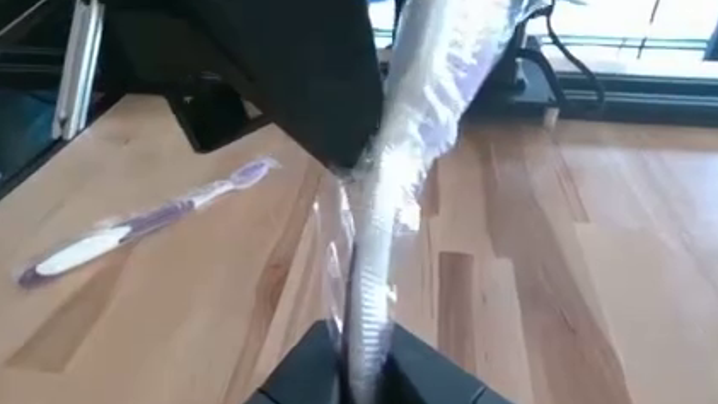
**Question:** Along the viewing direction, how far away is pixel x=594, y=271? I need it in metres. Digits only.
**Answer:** 0.334

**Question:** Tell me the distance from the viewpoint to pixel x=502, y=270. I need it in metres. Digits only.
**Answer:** 0.332

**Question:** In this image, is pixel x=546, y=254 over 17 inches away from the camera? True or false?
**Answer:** false

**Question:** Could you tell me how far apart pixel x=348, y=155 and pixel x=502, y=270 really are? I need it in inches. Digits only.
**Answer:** 9.9

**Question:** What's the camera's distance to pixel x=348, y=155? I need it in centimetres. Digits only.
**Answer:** 10.2

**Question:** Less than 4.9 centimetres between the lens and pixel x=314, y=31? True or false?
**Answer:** false

